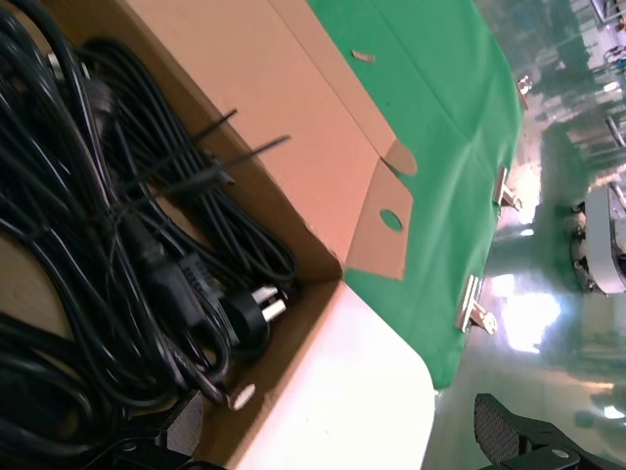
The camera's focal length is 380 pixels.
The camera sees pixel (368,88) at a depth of 0.412 m.
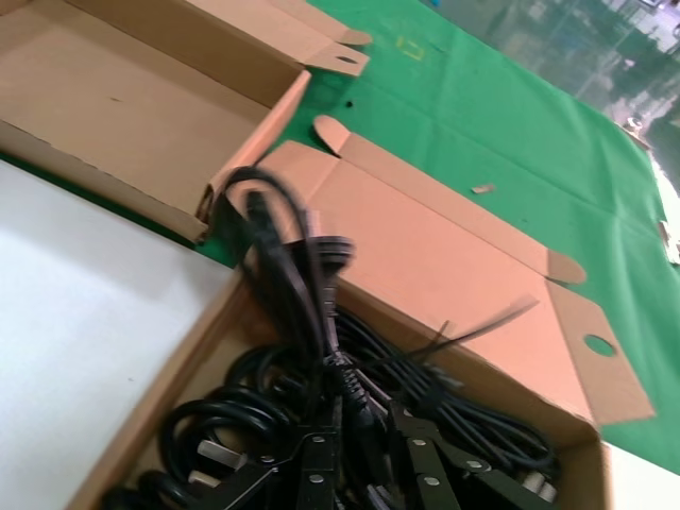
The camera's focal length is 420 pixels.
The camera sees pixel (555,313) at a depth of 0.355 m.
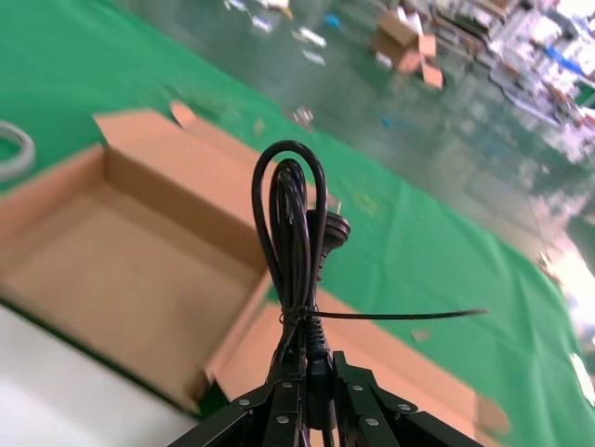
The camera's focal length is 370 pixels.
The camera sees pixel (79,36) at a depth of 0.629 m.
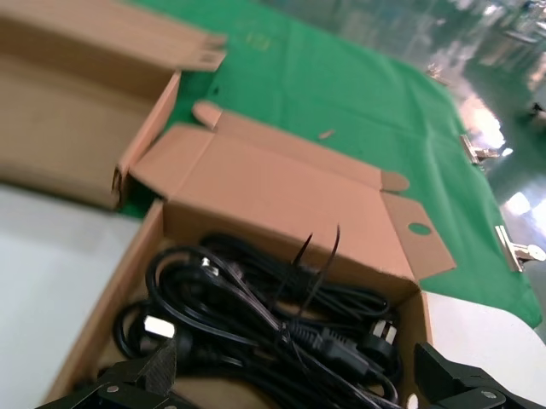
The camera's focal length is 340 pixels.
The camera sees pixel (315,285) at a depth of 0.295 m.
